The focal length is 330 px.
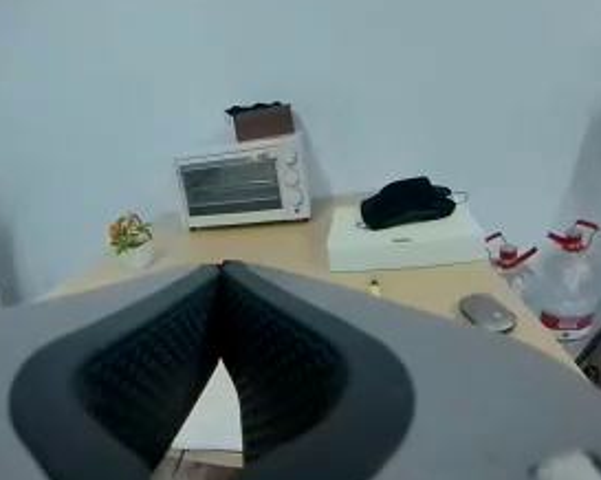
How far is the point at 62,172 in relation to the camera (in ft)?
4.400

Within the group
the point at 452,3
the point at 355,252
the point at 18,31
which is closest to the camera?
the point at 355,252

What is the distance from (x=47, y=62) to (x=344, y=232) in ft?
5.022

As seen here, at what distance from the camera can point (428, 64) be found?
1.065 metres

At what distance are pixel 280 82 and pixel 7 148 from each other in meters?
1.517

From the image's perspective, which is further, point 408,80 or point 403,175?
point 403,175

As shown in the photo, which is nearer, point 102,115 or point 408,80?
point 408,80

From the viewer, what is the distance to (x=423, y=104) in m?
1.124

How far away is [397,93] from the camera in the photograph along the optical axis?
1113mm

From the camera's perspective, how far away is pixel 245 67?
43.30 inches

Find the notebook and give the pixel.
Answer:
(208, 419)

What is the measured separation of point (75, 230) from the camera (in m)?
1.456

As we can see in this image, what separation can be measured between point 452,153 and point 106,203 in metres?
1.456

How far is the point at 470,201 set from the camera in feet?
4.138

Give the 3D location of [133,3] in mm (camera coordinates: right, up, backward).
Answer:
(-676, 934, -1004)

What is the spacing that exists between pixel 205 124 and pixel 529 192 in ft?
4.223

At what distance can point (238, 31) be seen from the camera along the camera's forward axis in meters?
1.046

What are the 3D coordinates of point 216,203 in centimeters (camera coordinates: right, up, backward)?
(-26.2, 10.7, -105.0)
